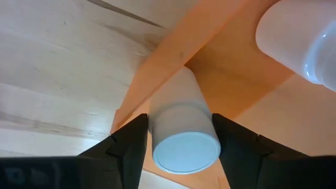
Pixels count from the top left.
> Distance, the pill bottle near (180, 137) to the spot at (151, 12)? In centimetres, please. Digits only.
8.4
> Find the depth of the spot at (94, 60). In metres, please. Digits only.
0.130
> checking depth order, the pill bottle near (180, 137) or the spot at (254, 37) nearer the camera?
pill bottle near (180, 137)
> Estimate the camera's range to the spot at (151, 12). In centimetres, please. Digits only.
11.5
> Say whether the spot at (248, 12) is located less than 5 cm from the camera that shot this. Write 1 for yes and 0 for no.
0
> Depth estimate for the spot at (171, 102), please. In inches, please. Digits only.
3.8
